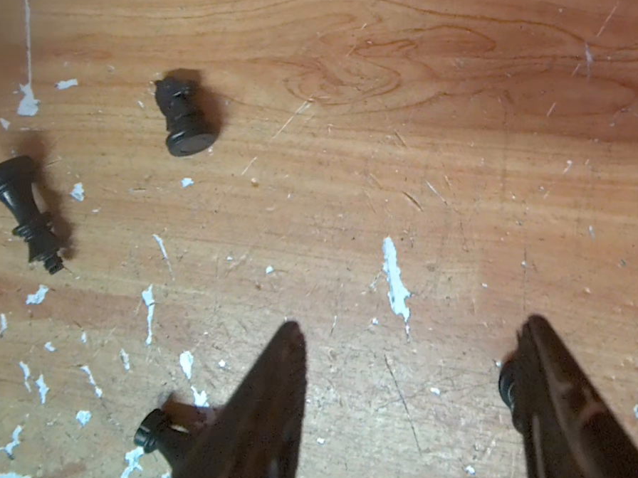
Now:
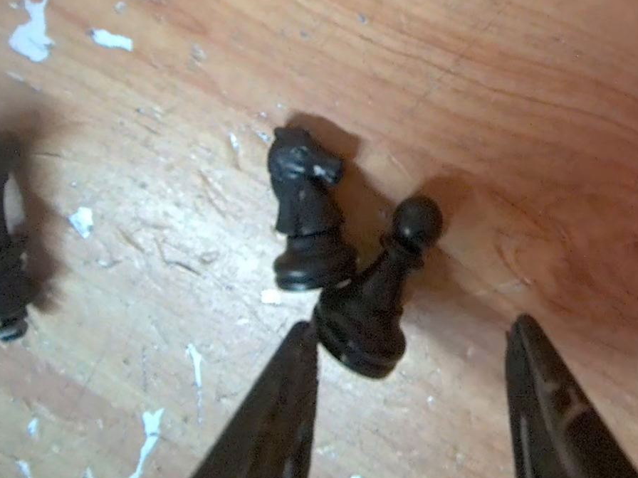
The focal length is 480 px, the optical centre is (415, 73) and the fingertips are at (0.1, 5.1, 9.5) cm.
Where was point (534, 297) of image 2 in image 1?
[318, 106]
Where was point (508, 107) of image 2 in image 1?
[265, 14]
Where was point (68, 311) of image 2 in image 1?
[84, 251]
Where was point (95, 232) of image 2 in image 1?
[86, 195]
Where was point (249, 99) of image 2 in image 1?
[141, 78]
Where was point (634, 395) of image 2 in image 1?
[390, 133]
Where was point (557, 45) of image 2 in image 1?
out of view
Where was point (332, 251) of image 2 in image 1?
[193, 122]
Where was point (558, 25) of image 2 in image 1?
out of view
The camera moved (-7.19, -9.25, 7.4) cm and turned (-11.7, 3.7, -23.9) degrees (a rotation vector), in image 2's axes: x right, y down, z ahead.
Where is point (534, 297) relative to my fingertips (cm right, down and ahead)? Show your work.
Same point in image 1: (318, 106)
Lens distortion: small
With the camera's turn undone = (318, 106) rotated by (11.7, -3.7, 23.9) degrees = (300, -40)
Disparity in y = -40 − 297 = -337 px
Pixels from centre = -40 − 73 = -113 px
Depth = (focal length × move down − pixels from centre × move ahead) / disparity = (480 × (-9.25) − (-113) × 7.4) / (-337) = (-4440 − (-836.2)) / (-337) = -3603.8 / (-337) = 10.7 cm
Right of the camera ≈ 2.7 cm
Down from the camera ≈ 4.7 cm
From the fingertips = (right, down, depth) − fingertips = (2.7, 4.7, 10.7) − (0.1, 5.1, 9.5) = (2.6, -0.4, 1.2) cm
If I closed now, would that point be between the fingertips? maybe
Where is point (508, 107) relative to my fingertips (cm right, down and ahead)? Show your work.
Same point in image 1: (265, 14)
Lens distortion: small
With the camera's turn undone = (265, 14) rotated by (11.7, -3.7, 23.9) degrees = (282, -158)
Disparity in y = -158 − 107 = -265 px
Pixels from centre = -158 − 73 = -231 px
Depth = (focal length × move down − pixels from centre × move ahead) / disparity = (480 × (-9.25) − (-231) × 7.4) / (-265) = (-4440 − (-1709.4)) / (-265) = -2730.6 / (-265) = 10.3 cm
Right of the camera = (x − centre x) × depth / focal length = (508 − 415) × 10.3 / 480 = 2.0 cm
Down from the camera = (y − centre y) × depth / focal length = (107 − 73) × 10.3 / 480 = 0.7 cm
From the fingertips = (right, down, depth) − fingertips = (2.0, 0.7, 10.3) − (0.1, 5.1, 9.5) = (1.9, -4.4, 0.8) cm
If I closed now, would that point be between the fingertips? no
